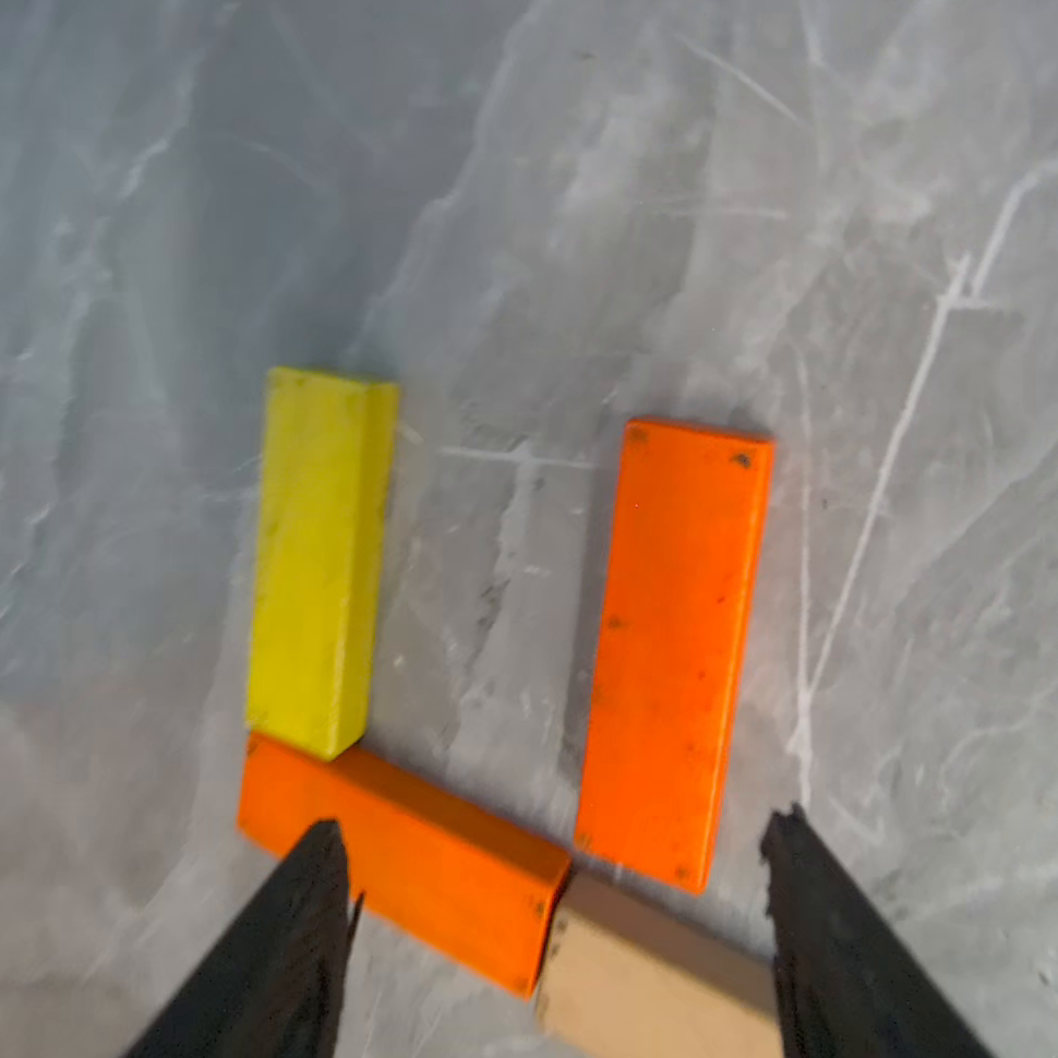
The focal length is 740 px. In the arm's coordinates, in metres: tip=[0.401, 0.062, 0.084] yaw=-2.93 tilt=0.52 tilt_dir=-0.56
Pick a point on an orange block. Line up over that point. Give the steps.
Orange block: at (695, 478)
Going straight down, the gripper lands at: (678, 676)
Gap right in the picture: about 0.002 m
Gap up in the picture: about 0.039 m
Picture right, in the arm's axes = (cos(yaw), sin(yaw)) = (cos(-2.93), sin(-2.93)) = (-0.978, -0.210)
Picture up, in the arm's axes = (-sin(yaw), cos(yaw)) = (0.210, -0.978)
Move = gap right * picture right + gap up * picture up = 0.002 * (-0.978, -0.210) + 0.039 * (0.210, -0.978) = (0.006, -0.039) m
Goal = tip + move = (0.401, 0.062) + (0.006, -0.039) = (0.407, 0.023) m
Length of the move = sqrt(0.006^2 + (-0.039)^2) = 0.039 m
Lined up before moving (within 0.02 m)? 0.039 >= 0.02, so no
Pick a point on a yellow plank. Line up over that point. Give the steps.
Yellow plank: at (324, 415)
Going straight down, the gripper lands at: (678, 676)
Gap right in the picture: about -0.088 m
Gap up in the picture: about 0.048 m
Picture right, in the arm's axes = (cos(yaw), sin(yaw)) = (cos(-2.93), sin(-2.93)) = (-0.978, -0.210)
Picture up, in the arm's axes = (-sin(yaw), cos(yaw)) = (0.210, -0.978)
Move = gap right * picture right + gap up * picture up = -0.088 * (-0.978, -0.210) + 0.048 * (0.210, -0.978) = (0.096, -0.028) m
Goal = tip + move = (0.401, 0.062) + (0.096, -0.028) = (0.497, 0.034) m
Length of the move = sqrt(0.096^2 + (-0.028)^2) = 0.100 m
Lined up before moving (within 0.02 m)? 0.100 >= 0.02, so no
